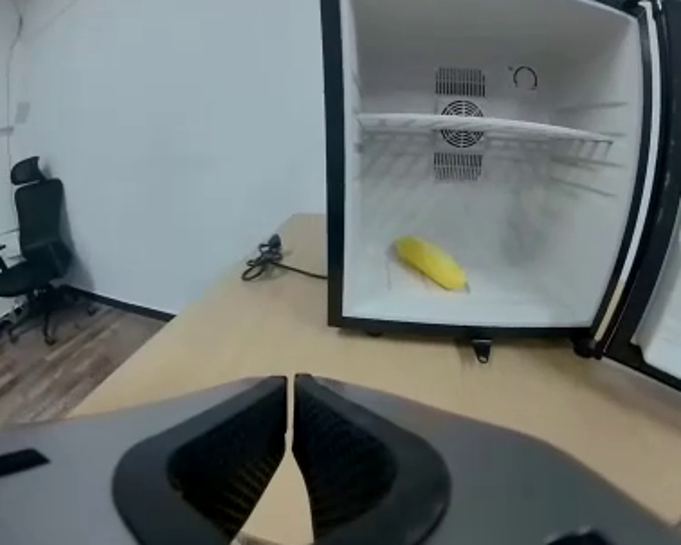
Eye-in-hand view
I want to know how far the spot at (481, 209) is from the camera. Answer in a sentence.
The camera is 49.9 cm from the spot at (481, 209).
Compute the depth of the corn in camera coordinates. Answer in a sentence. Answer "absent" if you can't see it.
The camera is 43.9 cm from the corn.
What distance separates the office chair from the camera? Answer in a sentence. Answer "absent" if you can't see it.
The camera is 113.6 cm from the office chair.
